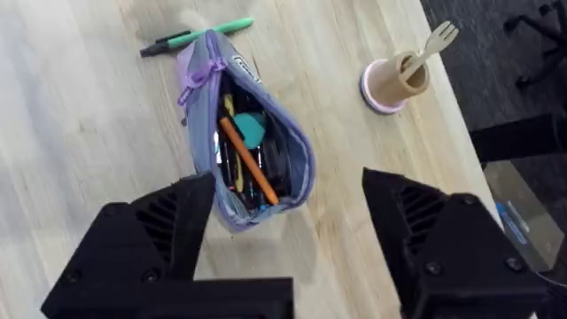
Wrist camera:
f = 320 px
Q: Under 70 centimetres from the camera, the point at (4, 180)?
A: yes
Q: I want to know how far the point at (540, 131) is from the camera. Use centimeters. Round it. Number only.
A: 117
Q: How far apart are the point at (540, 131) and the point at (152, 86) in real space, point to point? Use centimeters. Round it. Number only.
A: 133
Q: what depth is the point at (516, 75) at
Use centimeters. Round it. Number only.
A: 187
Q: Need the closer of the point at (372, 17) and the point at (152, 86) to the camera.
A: point at (152, 86)
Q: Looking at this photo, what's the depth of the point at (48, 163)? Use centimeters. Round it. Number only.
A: 33
